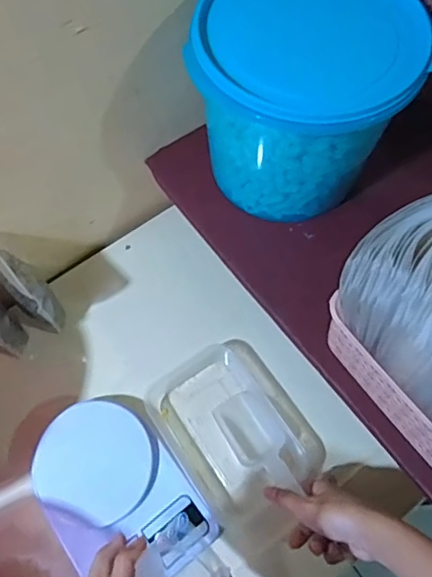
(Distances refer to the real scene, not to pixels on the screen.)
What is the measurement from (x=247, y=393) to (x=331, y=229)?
21.0 cm

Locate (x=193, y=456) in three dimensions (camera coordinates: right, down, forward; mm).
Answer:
(-27, 189, 593)

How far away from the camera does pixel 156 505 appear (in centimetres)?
54.9

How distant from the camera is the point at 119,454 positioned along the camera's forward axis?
55.3cm

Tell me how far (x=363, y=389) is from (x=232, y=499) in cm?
19.3

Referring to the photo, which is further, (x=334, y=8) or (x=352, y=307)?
(x=334, y=8)

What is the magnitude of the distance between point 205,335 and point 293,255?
165mm

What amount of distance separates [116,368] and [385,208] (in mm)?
364

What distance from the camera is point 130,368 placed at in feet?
2.10

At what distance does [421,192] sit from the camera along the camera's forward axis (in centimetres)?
56.2

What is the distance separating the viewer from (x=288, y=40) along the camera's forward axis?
476 mm

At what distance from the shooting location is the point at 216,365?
2.062 ft

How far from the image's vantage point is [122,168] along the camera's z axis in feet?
1.98

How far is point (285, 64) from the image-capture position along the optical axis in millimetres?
469

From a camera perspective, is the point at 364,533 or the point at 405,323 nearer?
the point at 405,323

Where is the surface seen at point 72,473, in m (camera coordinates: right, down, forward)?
(-0.152, 0.194, 0.547)

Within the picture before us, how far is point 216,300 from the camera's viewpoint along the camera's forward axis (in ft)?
2.19

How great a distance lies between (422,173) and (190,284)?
0.31m

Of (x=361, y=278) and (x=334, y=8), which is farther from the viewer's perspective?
(x=334, y=8)

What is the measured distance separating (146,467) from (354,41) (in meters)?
0.47

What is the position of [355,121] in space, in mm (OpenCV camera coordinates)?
(121, -146, 454)

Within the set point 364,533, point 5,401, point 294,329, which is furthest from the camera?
point 5,401

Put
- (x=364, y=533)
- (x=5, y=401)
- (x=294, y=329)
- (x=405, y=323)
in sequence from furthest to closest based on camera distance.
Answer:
1. (x=5, y=401)
2. (x=294, y=329)
3. (x=364, y=533)
4. (x=405, y=323)
